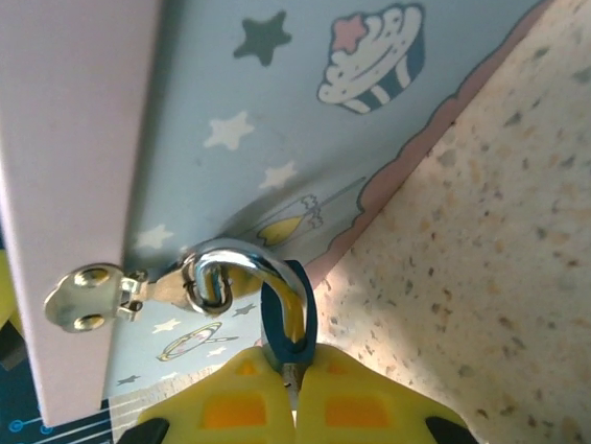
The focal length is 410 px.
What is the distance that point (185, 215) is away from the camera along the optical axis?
6.7 centimetres

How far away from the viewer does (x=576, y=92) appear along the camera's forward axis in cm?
6.2

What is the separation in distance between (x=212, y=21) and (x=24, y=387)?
0.777 metres

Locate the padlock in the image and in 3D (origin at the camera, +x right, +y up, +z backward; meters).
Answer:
(290, 322), at (-0.001, -0.020, -0.083)

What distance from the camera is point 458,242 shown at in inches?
3.21

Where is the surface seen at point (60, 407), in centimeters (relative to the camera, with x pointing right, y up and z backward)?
(-6.6, -5.2, -11.3)

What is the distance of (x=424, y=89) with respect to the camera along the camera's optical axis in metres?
0.067

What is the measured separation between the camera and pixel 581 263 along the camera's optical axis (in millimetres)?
64

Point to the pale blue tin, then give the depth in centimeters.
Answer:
(267, 122), 5.7 centimeters

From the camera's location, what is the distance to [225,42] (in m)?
0.045

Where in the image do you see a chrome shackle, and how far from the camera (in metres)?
(255, 260), 0.076 metres

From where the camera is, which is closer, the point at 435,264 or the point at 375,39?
the point at 375,39

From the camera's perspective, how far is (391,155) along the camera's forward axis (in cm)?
7.9

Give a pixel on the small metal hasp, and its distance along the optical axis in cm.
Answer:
(85,297), 7.0 cm

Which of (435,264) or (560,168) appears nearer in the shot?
(560,168)

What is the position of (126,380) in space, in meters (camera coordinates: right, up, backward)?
(-0.052, -0.049, -0.124)

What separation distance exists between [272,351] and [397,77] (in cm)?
5.6

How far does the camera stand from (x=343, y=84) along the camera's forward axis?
5.8 centimetres

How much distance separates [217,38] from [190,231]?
0.036 meters

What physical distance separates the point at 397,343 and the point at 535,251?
0.041 meters

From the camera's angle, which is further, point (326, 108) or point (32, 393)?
point (32, 393)
